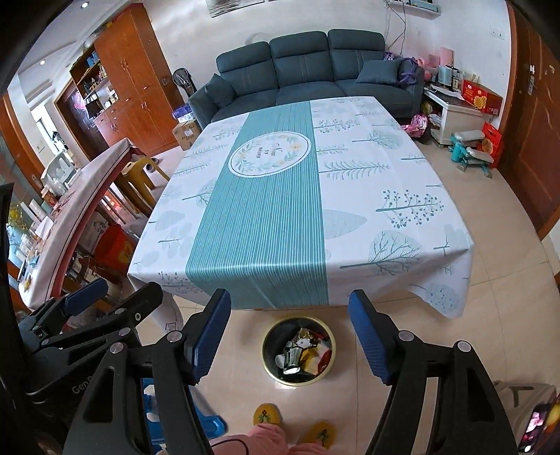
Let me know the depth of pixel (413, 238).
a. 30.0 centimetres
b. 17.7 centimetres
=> a. 30.0 centimetres
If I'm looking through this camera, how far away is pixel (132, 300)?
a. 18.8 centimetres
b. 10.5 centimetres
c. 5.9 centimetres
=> b. 10.5 centimetres
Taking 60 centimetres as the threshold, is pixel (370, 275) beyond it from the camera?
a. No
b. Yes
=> a. No
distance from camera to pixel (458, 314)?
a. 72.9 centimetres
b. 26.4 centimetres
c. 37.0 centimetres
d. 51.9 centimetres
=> c. 37.0 centimetres
